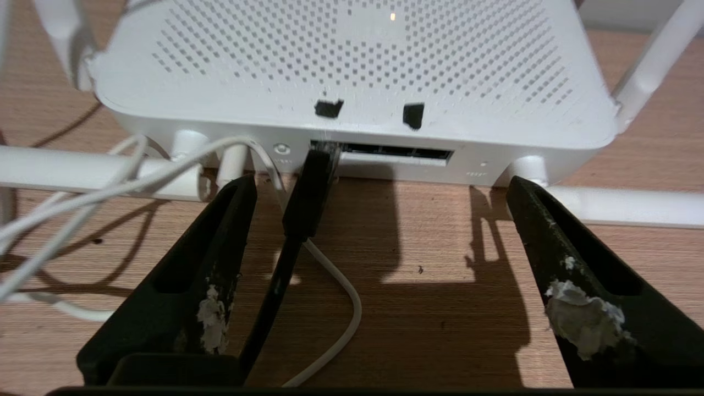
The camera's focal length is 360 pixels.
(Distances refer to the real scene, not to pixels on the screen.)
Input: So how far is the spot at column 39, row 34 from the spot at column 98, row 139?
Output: 3.0 inches.
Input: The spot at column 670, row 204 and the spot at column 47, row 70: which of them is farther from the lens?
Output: The spot at column 47, row 70.
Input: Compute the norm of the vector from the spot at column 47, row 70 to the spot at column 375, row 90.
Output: 6.3 inches.
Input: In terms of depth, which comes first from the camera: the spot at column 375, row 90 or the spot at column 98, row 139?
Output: The spot at column 375, row 90.
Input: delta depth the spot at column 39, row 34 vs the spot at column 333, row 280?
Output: 1.5 inches.
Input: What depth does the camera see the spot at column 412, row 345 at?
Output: 5.2 inches.
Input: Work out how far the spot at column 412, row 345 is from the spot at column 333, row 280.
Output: 1.5 inches.
